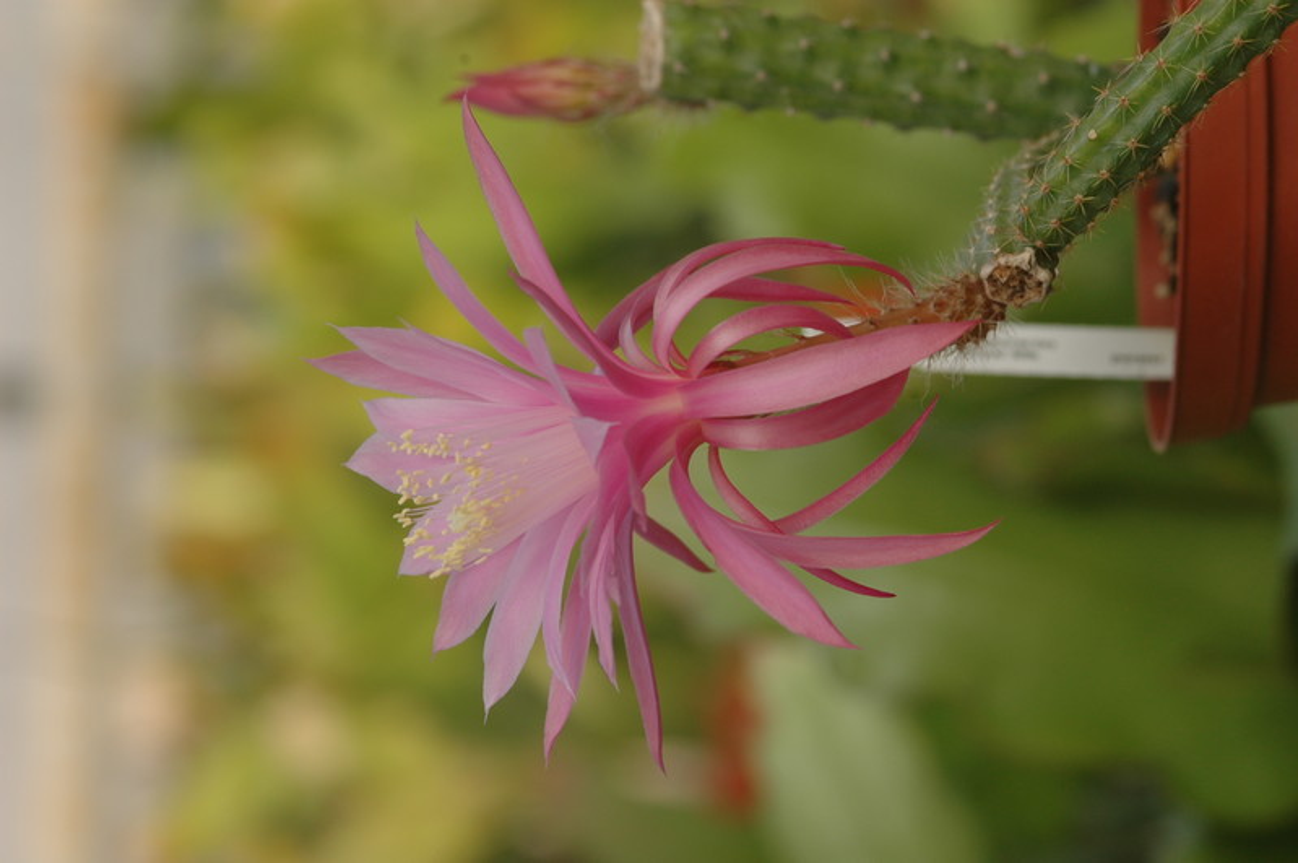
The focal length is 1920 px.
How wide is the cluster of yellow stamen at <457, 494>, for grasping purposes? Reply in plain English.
I'd estimate 1.7 centimeters.
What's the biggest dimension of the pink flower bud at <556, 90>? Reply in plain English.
About 2.9 centimeters.
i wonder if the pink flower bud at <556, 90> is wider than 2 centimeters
No
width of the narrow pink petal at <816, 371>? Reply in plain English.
Looks like 0.6 centimeters.
